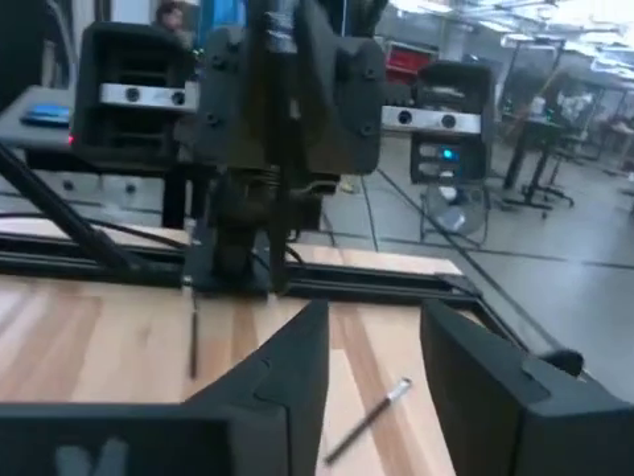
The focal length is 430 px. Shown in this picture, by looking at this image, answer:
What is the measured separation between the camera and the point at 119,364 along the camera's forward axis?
416mm

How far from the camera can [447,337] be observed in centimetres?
8.4

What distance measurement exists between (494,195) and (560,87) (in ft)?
4.021

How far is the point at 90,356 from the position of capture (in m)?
0.419

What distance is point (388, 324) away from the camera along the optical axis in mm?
565

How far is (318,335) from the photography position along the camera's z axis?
84 mm

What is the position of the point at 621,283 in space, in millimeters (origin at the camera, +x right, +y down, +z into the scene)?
(2313, 346, 3140)

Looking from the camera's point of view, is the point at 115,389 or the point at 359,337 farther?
the point at 359,337

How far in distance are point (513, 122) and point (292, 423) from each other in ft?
16.093

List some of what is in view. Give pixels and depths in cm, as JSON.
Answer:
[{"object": "silver-handled brush", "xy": [370, 417], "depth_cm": 40.7}]

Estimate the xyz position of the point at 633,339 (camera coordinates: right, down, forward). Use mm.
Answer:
(1845, 590, 2404)

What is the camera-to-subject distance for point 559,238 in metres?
3.810

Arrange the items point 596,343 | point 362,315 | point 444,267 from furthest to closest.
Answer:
point 596,343 → point 444,267 → point 362,315

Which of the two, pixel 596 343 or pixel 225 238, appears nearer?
pixel 225 238

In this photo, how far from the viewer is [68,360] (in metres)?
0.408

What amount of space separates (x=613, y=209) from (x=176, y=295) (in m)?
5.902

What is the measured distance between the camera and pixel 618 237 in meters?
4.204

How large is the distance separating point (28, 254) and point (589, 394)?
61.4cm
